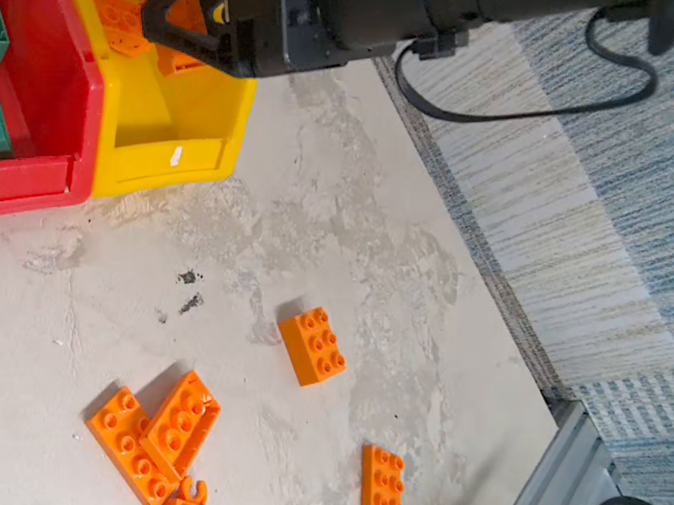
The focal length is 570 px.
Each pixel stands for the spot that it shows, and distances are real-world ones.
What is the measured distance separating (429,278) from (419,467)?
17.7 centimetres

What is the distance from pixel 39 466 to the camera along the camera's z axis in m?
0.273

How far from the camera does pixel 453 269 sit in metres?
0.657

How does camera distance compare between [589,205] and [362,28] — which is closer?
[362,28]

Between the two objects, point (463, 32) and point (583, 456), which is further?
point (583, 456)

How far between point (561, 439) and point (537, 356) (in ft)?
0.289

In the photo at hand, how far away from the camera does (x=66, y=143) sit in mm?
306

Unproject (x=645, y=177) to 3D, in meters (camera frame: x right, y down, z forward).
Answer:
(0.259, -0.060, 0.659)

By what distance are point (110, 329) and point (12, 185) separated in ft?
0.342

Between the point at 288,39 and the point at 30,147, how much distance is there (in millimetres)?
189

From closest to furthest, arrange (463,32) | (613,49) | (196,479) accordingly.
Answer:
(463,32)
(196,479)
(613,49)

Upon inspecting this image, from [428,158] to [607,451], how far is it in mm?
362

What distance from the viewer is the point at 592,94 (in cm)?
66.0

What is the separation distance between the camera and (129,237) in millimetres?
366

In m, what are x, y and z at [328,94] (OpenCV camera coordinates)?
(-0.016, -0.142, 0.596)

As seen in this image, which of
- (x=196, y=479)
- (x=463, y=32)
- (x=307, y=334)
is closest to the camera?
(x=463, y=32)

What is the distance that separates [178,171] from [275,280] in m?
0.124

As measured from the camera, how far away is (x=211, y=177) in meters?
0.399

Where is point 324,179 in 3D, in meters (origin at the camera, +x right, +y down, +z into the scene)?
(-0.017, -0.061, 0.546)

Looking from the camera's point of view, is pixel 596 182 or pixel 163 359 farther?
pixel 596 182

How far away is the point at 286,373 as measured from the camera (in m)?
0.436

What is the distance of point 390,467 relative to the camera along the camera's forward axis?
471 mm

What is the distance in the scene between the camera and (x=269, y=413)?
411 millimetres
